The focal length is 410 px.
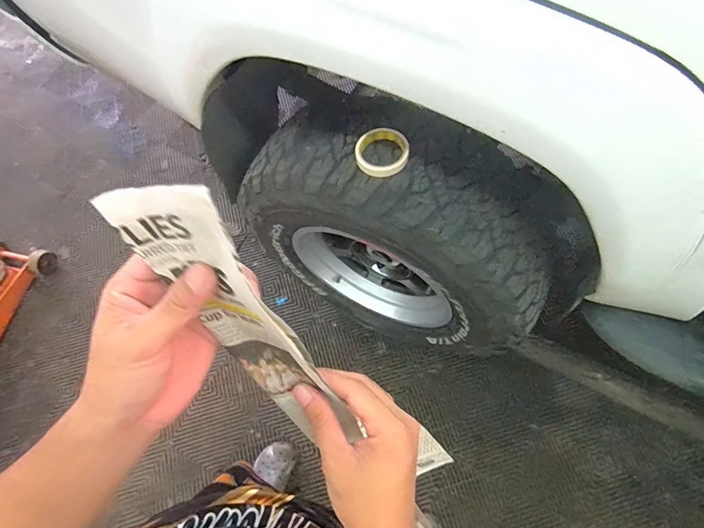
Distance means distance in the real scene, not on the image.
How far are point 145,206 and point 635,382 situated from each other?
1.507 m

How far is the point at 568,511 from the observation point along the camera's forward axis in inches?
43.84

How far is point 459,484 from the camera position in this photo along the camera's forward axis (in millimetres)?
1194

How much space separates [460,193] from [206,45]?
486mm

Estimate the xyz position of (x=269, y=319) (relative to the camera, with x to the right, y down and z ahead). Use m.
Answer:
(-0.051, 0.034, 0.250)

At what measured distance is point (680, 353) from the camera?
877 mm

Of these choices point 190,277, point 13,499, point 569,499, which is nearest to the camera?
point 190,277

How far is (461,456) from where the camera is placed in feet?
4.021

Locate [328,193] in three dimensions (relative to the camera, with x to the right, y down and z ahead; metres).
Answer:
(-0.045, -0.132, 0.773)

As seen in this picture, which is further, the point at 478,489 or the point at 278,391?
the point at 478,489

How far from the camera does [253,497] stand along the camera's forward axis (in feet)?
1.633

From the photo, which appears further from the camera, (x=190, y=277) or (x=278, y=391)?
(x=278, y=391)

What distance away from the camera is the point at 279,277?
4.913 ft

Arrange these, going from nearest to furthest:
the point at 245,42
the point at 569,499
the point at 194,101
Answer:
the point at 245,42
the point at 194,101
the point at 569,499

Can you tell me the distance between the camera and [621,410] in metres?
1.269

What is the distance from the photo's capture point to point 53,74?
1930mm

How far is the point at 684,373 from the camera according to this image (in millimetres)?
894

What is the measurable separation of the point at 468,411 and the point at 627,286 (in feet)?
2.334

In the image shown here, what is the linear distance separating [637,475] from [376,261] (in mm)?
968

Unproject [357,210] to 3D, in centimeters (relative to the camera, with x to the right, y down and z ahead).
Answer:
(1.0, -10.0, 77.2)

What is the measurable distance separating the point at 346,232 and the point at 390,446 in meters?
0.638

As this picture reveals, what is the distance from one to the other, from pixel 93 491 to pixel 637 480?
4.608 feet
